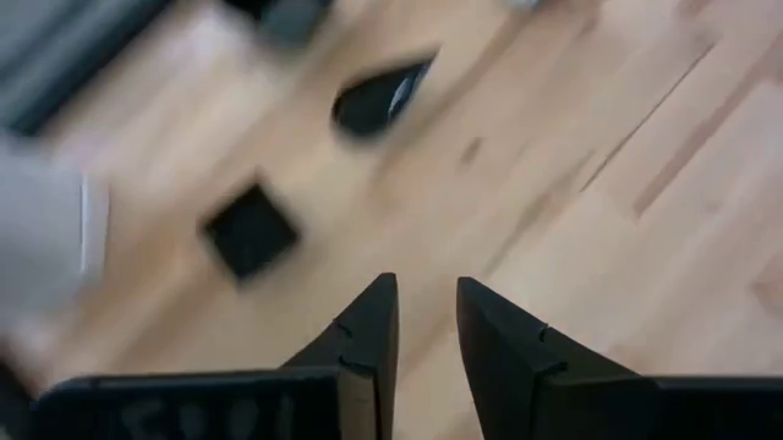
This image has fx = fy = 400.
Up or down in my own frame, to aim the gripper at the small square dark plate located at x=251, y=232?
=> down
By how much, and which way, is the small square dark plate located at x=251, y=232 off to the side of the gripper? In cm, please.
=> 11.7 cm left
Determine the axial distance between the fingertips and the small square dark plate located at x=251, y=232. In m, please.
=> ~0.177 m
